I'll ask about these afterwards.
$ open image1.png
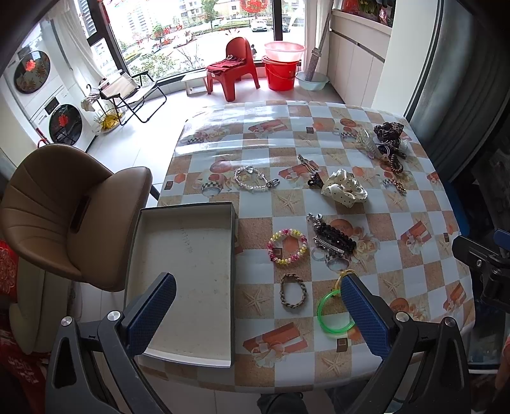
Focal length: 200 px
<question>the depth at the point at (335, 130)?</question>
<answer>48.1 cm.</answer>
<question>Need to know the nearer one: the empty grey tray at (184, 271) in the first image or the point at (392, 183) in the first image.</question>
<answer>The empty grey tray at (184, 271) in the first image.</answer>
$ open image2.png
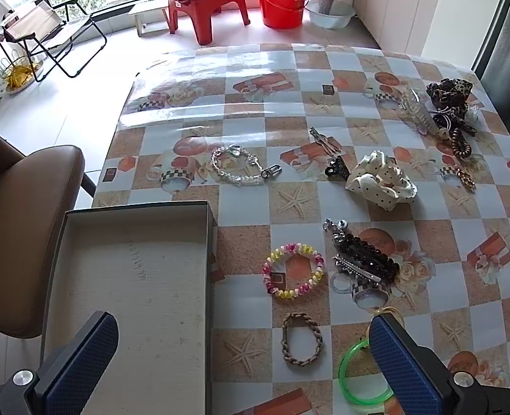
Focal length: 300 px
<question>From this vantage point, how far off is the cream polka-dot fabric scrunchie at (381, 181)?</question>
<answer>37.2 cm.</answer>
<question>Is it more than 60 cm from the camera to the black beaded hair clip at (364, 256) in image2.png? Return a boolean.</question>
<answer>False</answer>
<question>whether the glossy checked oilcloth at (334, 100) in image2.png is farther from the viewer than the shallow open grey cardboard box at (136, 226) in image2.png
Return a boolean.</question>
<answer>True</answer>
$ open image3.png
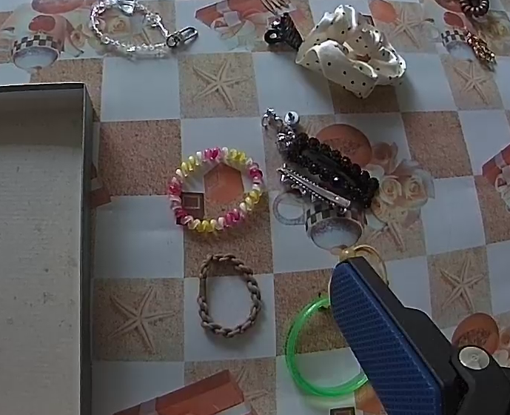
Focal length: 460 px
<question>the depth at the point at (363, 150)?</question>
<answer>38.1 cm.</answer>
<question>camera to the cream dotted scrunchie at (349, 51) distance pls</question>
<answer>37.1 cm.</answer>
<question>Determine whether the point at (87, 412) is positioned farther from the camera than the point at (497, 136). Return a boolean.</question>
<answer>False</answer>
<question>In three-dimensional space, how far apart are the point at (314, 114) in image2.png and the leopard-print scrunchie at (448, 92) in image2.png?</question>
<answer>27.0 cm.</answer>
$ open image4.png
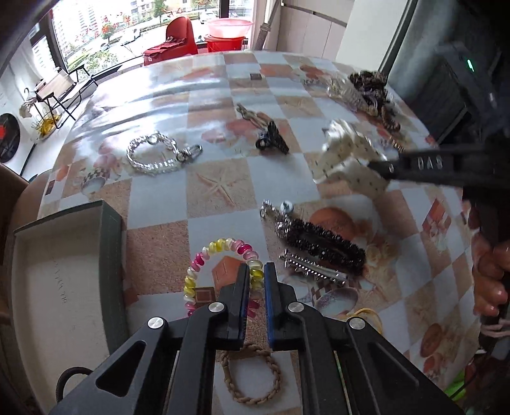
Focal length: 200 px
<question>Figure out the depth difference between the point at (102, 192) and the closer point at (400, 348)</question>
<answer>4.5 cm.</answer>
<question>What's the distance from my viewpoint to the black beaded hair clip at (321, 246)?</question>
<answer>16.5 cm.</answer>
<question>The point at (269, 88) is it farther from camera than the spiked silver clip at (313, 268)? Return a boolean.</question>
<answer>True</answer>
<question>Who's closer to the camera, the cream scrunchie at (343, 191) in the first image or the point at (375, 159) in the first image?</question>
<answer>The cream scrunchie at (343, 191) in the first image.</answer>
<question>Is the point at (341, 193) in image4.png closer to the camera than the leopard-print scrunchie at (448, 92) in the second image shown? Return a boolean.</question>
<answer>True</answer>
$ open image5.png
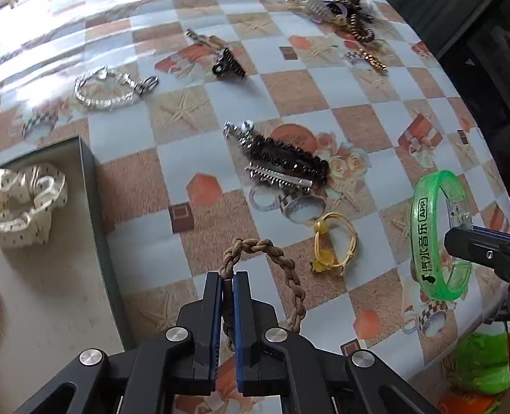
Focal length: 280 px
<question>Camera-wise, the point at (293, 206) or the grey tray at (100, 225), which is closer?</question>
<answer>The grey tray at (100, 225).</answer>
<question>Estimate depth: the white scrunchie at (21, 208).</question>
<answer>18.0 cm.</answer>
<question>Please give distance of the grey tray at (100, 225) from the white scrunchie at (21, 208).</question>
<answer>8.1 cm.</answer>
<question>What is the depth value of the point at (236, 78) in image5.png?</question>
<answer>29.1 cm.</answer>
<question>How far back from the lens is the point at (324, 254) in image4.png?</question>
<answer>16.1 cm.</answer>
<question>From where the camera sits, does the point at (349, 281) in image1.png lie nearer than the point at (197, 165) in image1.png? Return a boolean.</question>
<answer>True</answer>
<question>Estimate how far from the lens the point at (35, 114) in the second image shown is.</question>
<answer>143.5 cm.</answer>
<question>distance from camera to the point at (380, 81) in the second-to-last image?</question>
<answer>27.4 cm.</answer>
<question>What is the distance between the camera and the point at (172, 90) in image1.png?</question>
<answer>176.5 cm.</answer>
